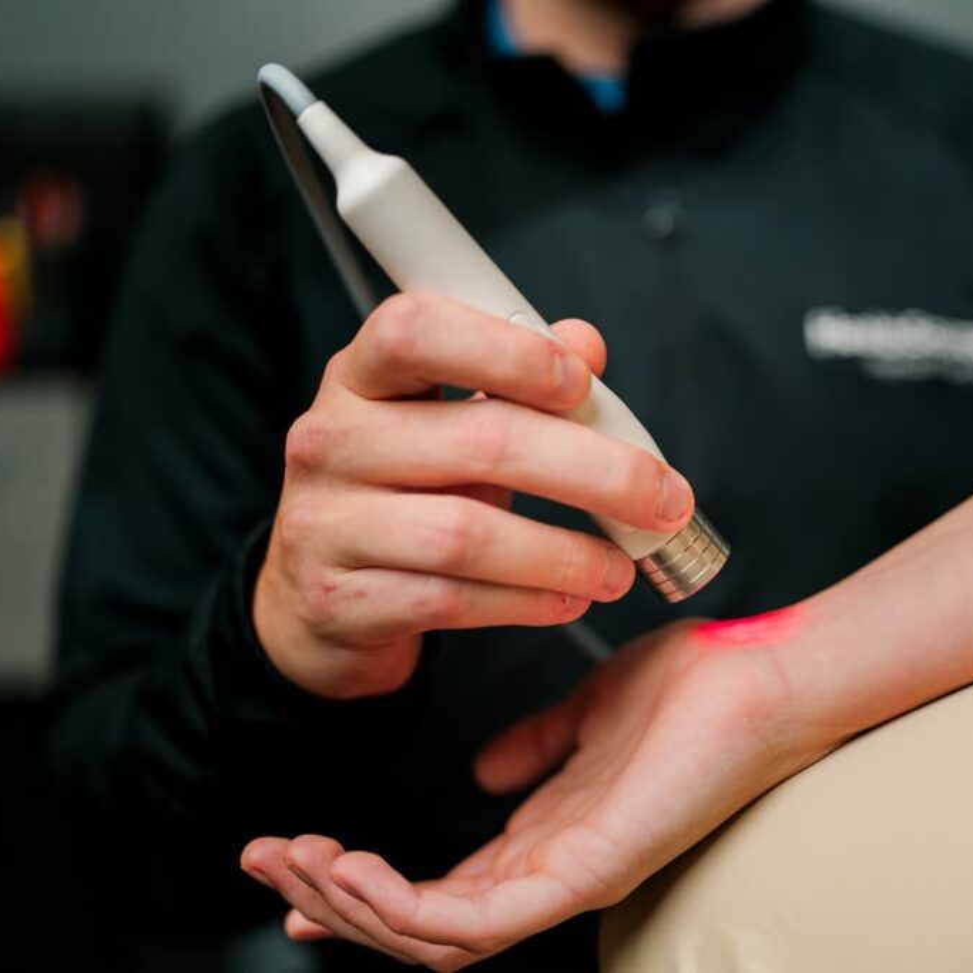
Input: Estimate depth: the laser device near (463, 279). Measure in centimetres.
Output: 47 centimetres
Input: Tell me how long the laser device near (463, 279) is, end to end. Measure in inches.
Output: 7 inches
